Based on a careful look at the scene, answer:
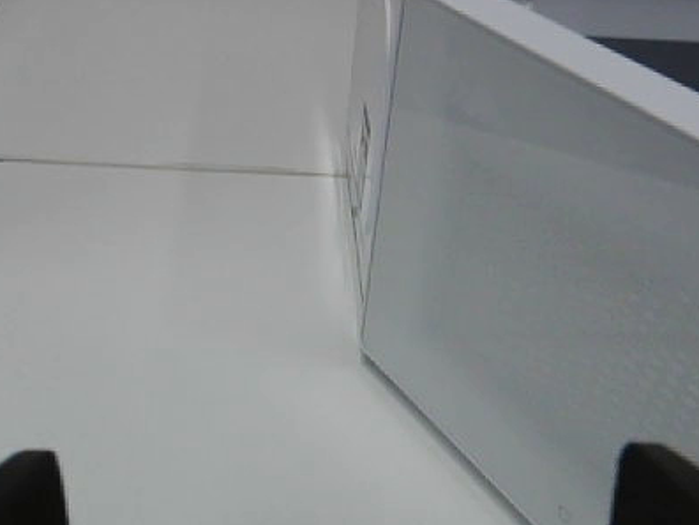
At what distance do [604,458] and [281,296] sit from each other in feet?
0.913

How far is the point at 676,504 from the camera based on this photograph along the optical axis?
10.0cm

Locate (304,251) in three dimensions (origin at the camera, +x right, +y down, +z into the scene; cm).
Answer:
(-3.5, -0.8, 66.8)

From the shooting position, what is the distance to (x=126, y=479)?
0.484m

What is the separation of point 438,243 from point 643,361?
0.444 feet

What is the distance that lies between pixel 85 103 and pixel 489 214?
52.8 cm

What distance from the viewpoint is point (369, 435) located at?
0.525 m

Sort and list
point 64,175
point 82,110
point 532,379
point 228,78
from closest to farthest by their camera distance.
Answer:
1. point 532,379
2. point 64,175
3. point 82,110
4. point 228,78

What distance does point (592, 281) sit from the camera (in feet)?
1.282

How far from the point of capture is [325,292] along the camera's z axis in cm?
63.1

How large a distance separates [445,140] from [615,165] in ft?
0.340

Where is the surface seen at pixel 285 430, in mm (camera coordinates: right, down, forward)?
(-39, 101, 523)

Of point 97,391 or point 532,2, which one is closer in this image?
point 532,2

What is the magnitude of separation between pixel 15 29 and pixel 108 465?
62.6cm

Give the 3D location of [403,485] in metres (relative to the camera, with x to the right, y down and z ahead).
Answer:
(0.031, 0.127, 0.497)

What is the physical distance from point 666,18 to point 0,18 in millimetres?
756

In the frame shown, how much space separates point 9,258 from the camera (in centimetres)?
63.6

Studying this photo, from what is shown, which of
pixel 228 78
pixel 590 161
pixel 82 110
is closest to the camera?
pixel 590 161

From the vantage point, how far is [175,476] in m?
0.490

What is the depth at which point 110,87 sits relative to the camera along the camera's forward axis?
33.92 inches

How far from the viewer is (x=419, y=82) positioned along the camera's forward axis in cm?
44.6

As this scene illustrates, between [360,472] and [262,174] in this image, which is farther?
[262,174]

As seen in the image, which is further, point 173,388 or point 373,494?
point 173,388
